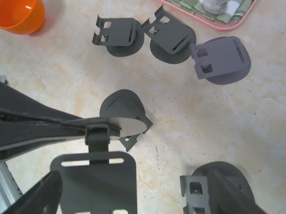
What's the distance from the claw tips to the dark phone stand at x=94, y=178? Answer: Around 0.029 m, I'd say.
